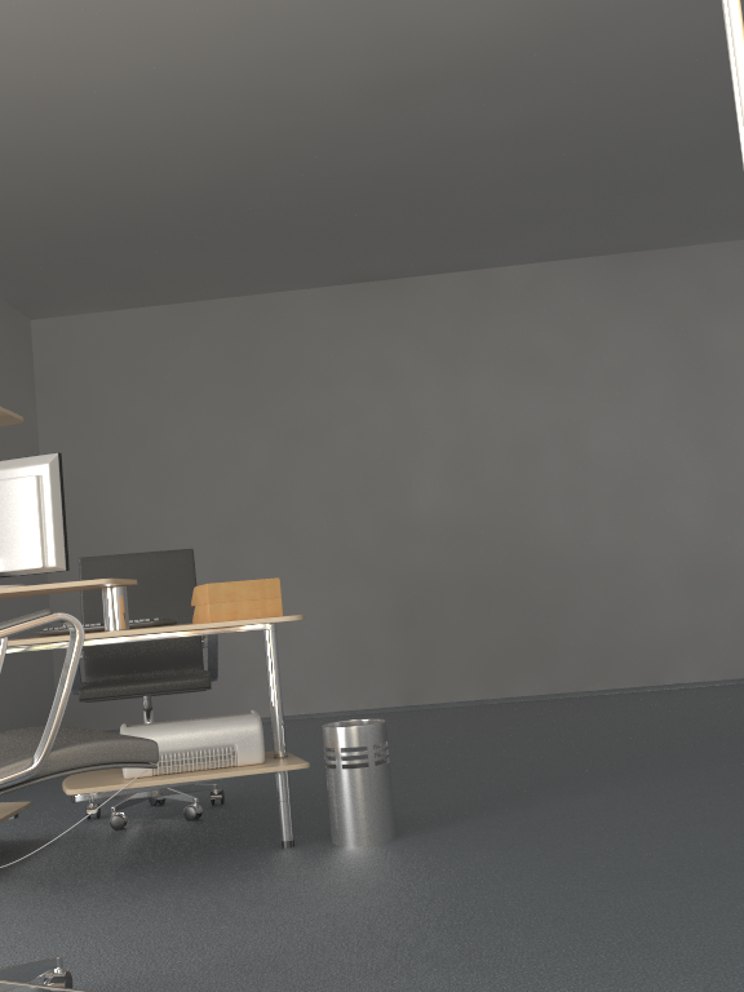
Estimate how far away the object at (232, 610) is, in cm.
359.0
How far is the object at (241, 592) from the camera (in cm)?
359.5
